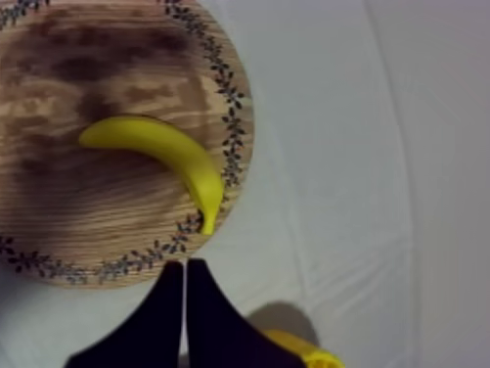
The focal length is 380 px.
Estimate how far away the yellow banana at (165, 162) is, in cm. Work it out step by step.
Physical size ≈ 12.5 cm
Edge pixels: (106, 119), (220, 203)
Apparent size = √((220 − 106)² + (203 − 119)²) = 142 px
Distance from the camera = focal length × physical size / apparent size = 380 × 12.5 / 142 = 33.5 cm
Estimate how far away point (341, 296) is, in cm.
45.1
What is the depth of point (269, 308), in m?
0.415
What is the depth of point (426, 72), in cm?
39.7
